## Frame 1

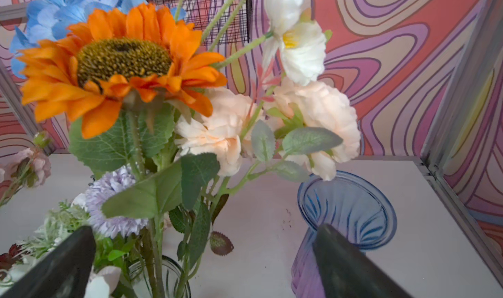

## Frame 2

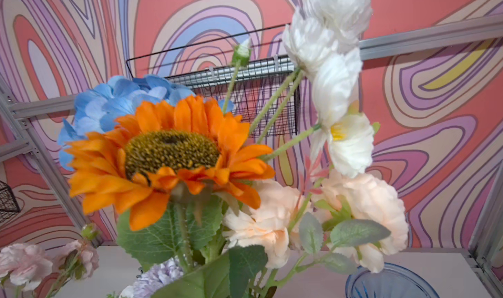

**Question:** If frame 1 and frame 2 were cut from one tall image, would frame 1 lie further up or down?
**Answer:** down

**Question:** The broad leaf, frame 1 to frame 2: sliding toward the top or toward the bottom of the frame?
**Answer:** toward the bottom

